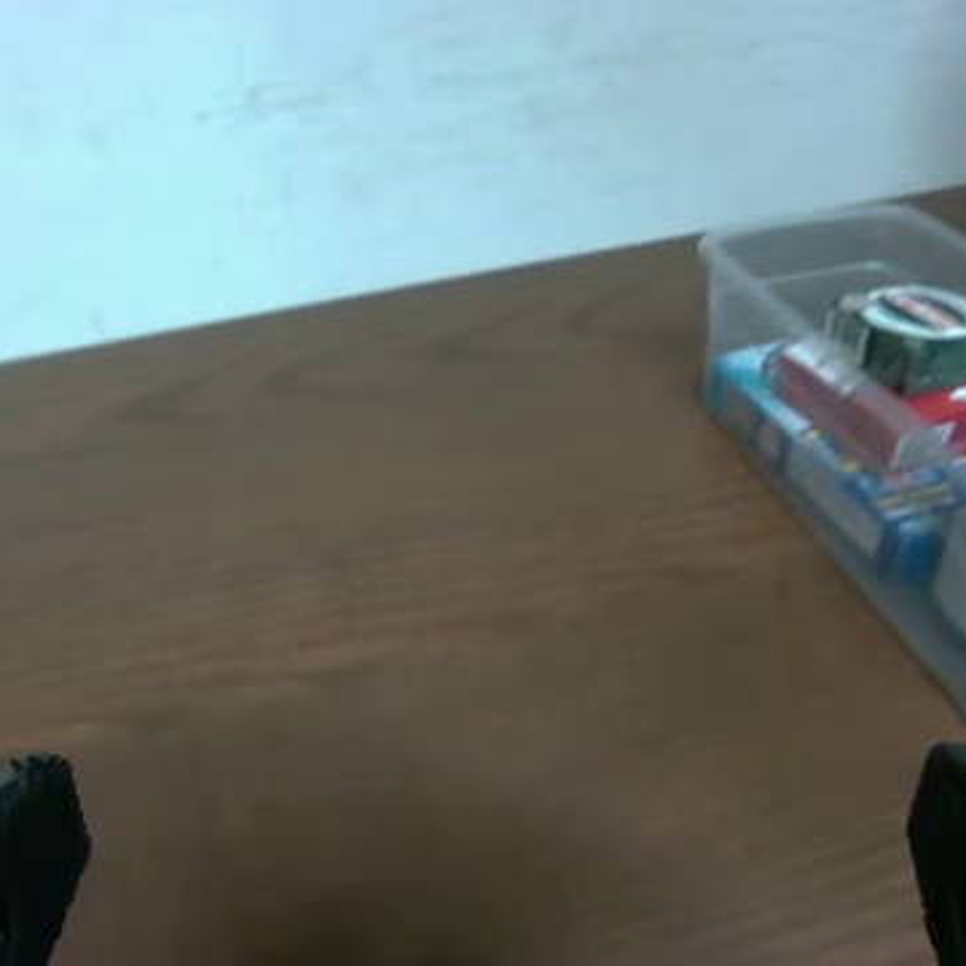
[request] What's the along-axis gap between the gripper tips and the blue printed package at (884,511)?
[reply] 27 centimetres in the pointing direction.
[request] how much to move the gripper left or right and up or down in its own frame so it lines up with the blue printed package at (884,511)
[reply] Shift 18 centimetres to the right and 11 centimetres down.
